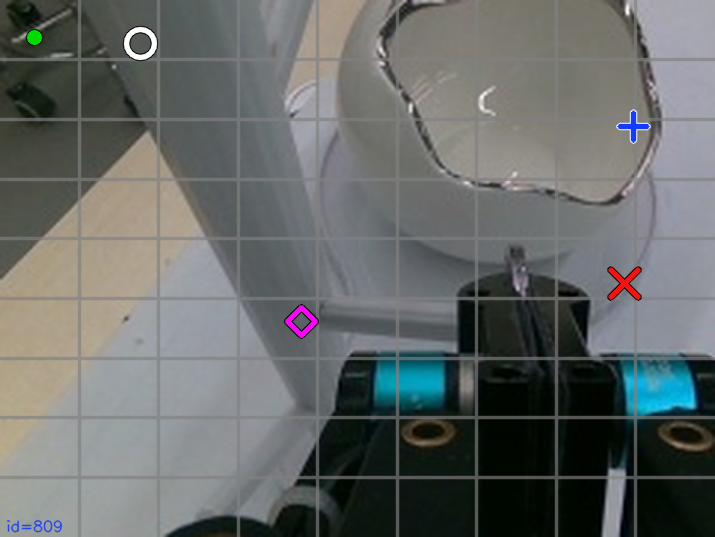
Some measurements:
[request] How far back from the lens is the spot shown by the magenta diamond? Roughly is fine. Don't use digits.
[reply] One hundred forty-five millimetres.
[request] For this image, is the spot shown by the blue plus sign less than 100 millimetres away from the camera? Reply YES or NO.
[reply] NO.
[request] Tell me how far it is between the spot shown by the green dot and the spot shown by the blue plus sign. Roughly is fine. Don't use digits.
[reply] One thousand three hundred eight millimetres.
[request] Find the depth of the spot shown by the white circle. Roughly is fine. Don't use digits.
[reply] Eighty-three millimetres.
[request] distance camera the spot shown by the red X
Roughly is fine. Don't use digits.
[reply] Two hundred eighty millimetres.
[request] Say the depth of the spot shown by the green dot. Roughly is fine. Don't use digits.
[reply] One thousand three hundred six millimetres.
